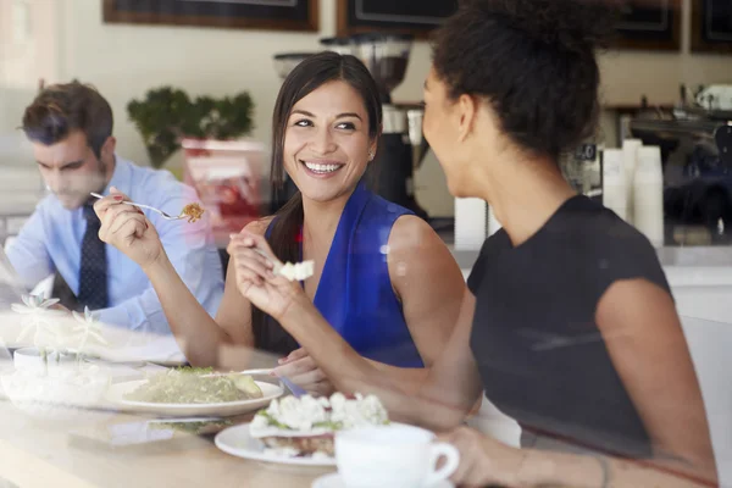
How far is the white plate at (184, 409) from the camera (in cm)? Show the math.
Endpoints: (106, 396), (278, 397)
Actual span ~ 20.2 cm
Apparent span = sqrt((278 - 106)**2 + (397 - 396)**2) = 172 px
Focal length ~ 1690 px
Depth = focal length * actual span / apparent span = 1690 * 20.2 / 172 = 198.5 cm
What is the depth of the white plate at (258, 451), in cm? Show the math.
Endpoints: (215, 436), (335, 462)
Actual span ~ 13.6 cm
Apparent span = sqrt((335 - 215)**2 + (462 - 436)**2) = 123 px
Depth = focal length * actual span / apparent span = 1690 * 13.6 / 123 = 186.9 cm
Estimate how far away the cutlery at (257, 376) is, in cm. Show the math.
Endpoints: (207, 373), (304, 394)
Actual span ~ 12.2 cm
Apparent span = sqrt((304 - 207)**2 + (394 - 373)**2) = 99 px
Depth = focal length * actual span / apparent span = 1690 * 12.2 / 99 = 208.3 cm
